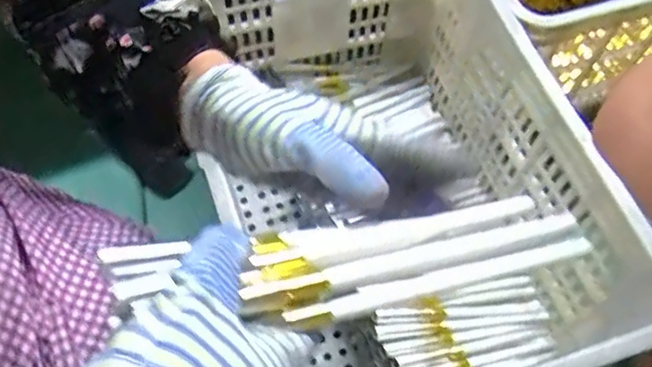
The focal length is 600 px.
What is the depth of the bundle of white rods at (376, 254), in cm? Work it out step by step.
Edge pixels: (116, 298), (588, 241)
Actual span ≈ 23.1 cm
Span in the image = √((588 - 116)² + (298 - 241)²) = 475 px
Depth = focal length × actual span / span in the image = 600 × 23.1 / 475 = 29.2 cm
